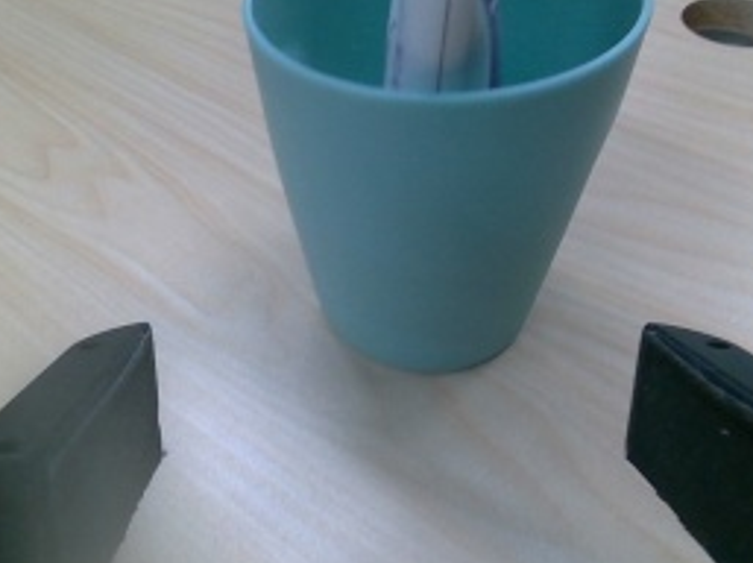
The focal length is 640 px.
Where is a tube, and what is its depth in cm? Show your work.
Location: (443, 27)
Endpoints: (388, 30), (496, 30)
Span in the image = 496 - 388 = 108 px
True span: about 2.1 cm
Distance from the camera = focal length * true span / span in the image = 640 * 2.1 / 108 = 12.4 cm
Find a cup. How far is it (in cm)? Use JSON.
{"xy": [438, 189], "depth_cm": 13.0}
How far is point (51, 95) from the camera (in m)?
0.31
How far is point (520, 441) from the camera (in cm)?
18.2
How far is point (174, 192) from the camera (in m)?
0.26
